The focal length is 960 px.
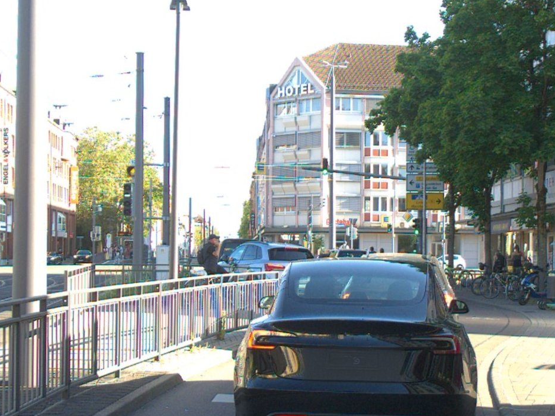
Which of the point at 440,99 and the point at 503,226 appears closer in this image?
the point at 440,99

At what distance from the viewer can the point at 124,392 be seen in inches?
366

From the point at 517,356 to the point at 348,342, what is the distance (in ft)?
26.1

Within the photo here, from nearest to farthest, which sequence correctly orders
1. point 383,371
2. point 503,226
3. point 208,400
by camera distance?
point 383,371
point 208,400
point 503,226

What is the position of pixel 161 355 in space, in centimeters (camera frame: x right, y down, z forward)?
(-141, 171, 1162)

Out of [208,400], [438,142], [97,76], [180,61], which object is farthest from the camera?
[438,142]

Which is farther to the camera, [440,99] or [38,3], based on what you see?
[440,99]

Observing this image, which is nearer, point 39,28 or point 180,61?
point 39,28

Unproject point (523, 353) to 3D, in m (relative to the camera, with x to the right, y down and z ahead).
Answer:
(3.73, 2.09, 14.31)

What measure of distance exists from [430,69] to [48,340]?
2783cm

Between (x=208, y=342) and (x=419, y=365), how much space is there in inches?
289

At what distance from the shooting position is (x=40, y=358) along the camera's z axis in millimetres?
7961

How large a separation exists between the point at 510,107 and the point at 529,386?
1908cm

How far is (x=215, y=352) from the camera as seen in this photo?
12.8 meters

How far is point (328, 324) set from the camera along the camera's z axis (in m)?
6.66

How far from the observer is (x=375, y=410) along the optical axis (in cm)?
650

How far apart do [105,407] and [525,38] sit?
70.7 feet

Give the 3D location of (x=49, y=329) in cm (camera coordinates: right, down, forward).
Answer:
(-195, 99, 816)

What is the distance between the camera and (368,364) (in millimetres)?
6554

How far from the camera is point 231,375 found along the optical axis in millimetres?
11448

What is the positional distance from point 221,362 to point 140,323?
6.30ft

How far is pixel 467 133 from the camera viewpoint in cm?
2820

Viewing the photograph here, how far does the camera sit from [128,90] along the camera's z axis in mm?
28528
